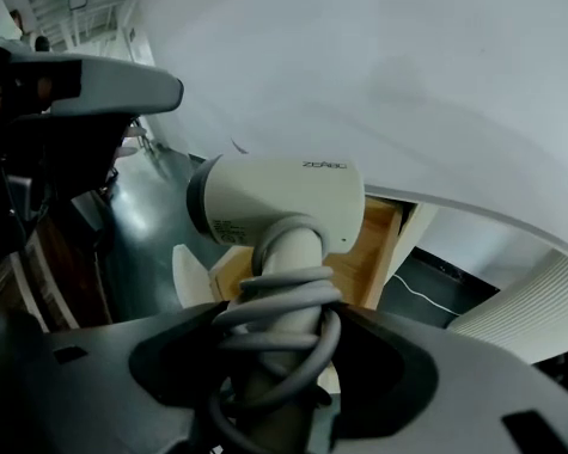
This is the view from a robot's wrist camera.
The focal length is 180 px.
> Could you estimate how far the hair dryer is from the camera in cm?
Approx. 10.6 cm.
